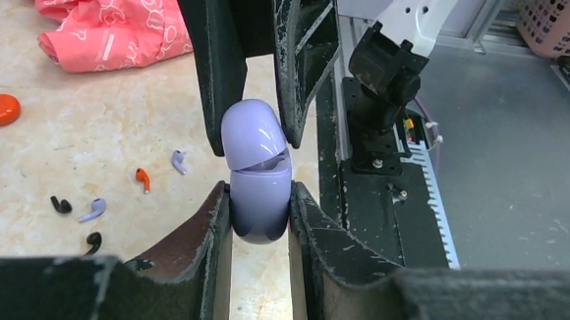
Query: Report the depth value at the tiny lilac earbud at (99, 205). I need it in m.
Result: About 0.431 metres.
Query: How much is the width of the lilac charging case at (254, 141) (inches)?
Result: Around 0.8 inches, I'd say.
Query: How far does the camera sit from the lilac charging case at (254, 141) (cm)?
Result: The camera is 12.1 centimetres from the lilac charging case at (254, 141).
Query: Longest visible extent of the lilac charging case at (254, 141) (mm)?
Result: It's 48 millimetres long.
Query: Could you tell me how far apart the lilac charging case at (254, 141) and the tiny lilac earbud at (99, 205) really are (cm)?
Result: 36.5 centimetres
